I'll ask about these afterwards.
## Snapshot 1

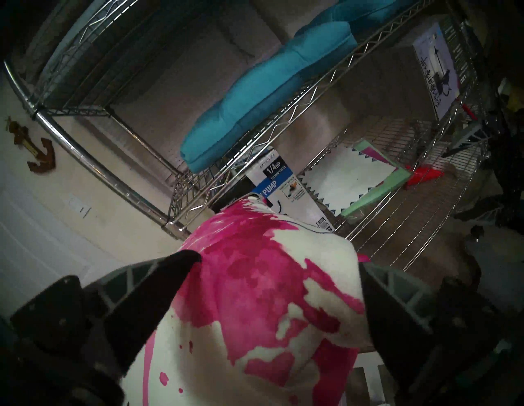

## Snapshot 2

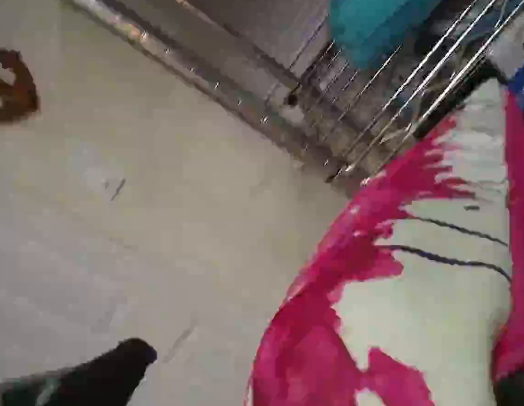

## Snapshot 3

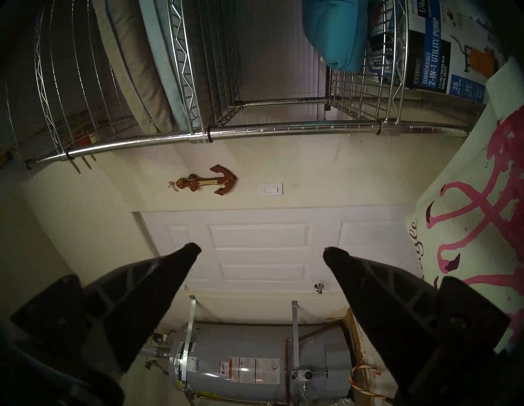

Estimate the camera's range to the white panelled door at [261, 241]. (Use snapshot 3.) The camera sees the white panelled door at [261, 241] at a depth of 125.2 cm.
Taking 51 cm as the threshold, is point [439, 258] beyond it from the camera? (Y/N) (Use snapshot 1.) Y
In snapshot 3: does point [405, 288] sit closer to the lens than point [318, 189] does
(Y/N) Y
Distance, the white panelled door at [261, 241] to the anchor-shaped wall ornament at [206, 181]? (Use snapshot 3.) The actual distance between the white panelled door at [261, 241] and the anchor-shaped wall ornament at [206, 181] is close to 52.2 cm.
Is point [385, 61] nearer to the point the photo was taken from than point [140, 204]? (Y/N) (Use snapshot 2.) Y
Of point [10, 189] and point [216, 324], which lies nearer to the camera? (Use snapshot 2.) Of the two, point [10, 189] and point [216, 324], the one nearest the camera is point [10, 189].
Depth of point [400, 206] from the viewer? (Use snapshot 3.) The distance between the lens and point [400, 206] is 103.2 cm.
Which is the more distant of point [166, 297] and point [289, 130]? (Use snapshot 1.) For point [166, 297] versus point [289, 130], the deeper object is point [289, 130].
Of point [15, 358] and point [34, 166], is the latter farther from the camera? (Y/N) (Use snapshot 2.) N
